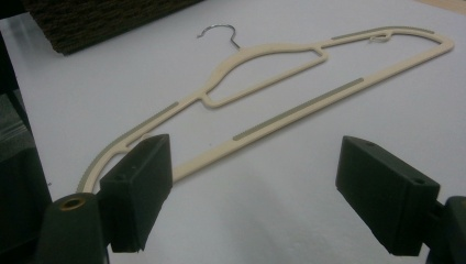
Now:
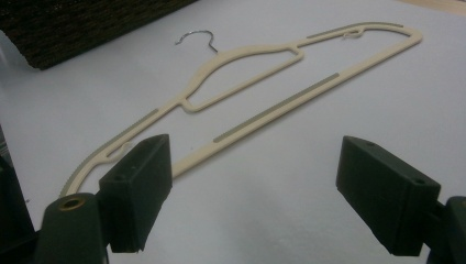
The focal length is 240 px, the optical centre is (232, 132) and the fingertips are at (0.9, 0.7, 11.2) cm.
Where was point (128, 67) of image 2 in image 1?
[149, 58]
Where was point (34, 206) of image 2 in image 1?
[56, 189]
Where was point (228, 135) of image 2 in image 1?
[248, 134]
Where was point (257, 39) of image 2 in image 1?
[280, 37]
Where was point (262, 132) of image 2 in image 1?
[282, 133]
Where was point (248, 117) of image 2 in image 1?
[269, 116]
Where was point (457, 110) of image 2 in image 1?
out of view
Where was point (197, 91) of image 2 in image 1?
[217, 87]
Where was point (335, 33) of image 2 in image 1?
[361, 36]
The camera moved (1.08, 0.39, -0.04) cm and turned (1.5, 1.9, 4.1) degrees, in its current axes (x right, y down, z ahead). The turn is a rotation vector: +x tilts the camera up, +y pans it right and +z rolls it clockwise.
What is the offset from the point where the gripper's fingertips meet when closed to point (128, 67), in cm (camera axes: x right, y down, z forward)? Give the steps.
Same point in image 1: (149, 58)
Lens distortion: small
Corrected for the turn = (149, 58) rotated by (-1.5, -1.9, -4.1) degrees = (136, 70)
Shift in x = 136 - 128 = 8 px, too small to triangulate
Depth ≈ 30.8 cm
Right of the camera ≈ -13.5 cm
Down from the camera ≈ -8.3 cm
Offset = (right, down, depth) - fingertips = (-13.5, -8.3, 30.8) - (0.9, 0.7, 11.2) = (-14.4, -9.0, 19.6) cm
Would closing now pinch that exact spot? no
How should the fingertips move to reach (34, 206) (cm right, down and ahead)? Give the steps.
Same point in image 1: (56, 189)
Lens distortion: small
Corrected for the turn = (56, 189) rotated by (-1.5, -1.9, -4.1) degrees = (47, 210)
Shift in x = 47 - 34 = 13 px
Pixels from centre = 47 - 232 = -185 px
Depth = (focal length × move right - pixels from centre × move ahead) / shift = (240 × 1.08 - (-185) × (-0.04)) / 13 = (259.2 - 7.4) / 13 = 251.8 / 13 = 19.4 cm
Right of the camera ≈ -16.2 cm
Down from the camera ≈ 6.1 cm
Offset = (right, down, depth) - fingertips = (-16.2, 6.1, 19.4) - (0.9, 0.7, 11.2) = (-17.1, 5.4, 8.2) cm
Would closing now pinch that exact spot? no
